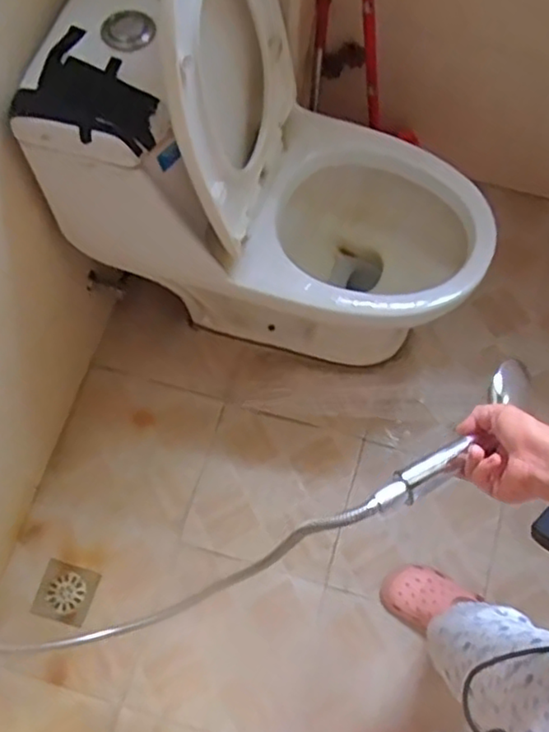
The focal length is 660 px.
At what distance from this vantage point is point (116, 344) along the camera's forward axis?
1424mm

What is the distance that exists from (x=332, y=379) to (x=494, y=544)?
1.534 feet

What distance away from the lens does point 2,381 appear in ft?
4.098

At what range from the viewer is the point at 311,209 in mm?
1295

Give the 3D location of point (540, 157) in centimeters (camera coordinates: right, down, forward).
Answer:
(62.1, -48.5, 151.9)

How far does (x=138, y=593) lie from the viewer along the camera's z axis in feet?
4.124

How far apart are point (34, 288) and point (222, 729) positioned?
86.2 centimetres

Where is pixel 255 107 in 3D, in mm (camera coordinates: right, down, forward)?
(-28, -396, 1025)

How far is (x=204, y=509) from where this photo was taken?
1310mm

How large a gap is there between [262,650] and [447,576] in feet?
1.253

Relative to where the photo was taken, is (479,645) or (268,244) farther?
(268,244)

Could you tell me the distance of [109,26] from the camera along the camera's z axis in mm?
894

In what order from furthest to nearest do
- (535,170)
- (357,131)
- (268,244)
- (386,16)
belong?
(535,170) > (386,16) > (357,131) > (268,244)

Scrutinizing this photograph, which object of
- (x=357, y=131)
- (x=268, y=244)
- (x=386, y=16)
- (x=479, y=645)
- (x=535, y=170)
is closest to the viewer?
(x=479, y=645)

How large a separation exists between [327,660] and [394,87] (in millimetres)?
1182

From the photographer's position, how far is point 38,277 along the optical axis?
1221 millimetres

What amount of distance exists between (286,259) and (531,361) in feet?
2.234

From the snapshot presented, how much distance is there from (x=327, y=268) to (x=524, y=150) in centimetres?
57.3

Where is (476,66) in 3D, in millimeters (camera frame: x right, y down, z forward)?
(405, -598, 1312)

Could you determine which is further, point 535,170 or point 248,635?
point 535,170

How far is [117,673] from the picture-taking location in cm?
118.6

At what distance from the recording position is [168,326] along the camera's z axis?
1.457 meters
